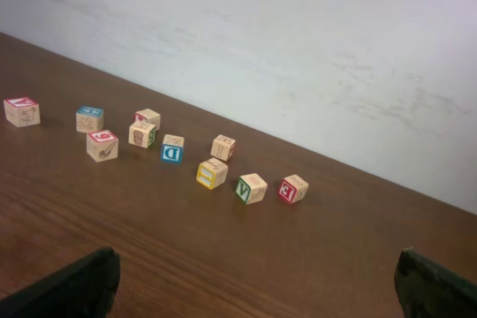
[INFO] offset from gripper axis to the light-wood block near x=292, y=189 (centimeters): right 5, down 15
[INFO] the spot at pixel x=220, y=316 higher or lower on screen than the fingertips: lower
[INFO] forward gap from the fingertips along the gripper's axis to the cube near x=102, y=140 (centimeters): 28
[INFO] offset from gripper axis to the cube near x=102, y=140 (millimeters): left 207, down 66
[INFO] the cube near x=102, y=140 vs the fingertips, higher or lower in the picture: higher
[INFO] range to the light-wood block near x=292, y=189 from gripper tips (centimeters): 33
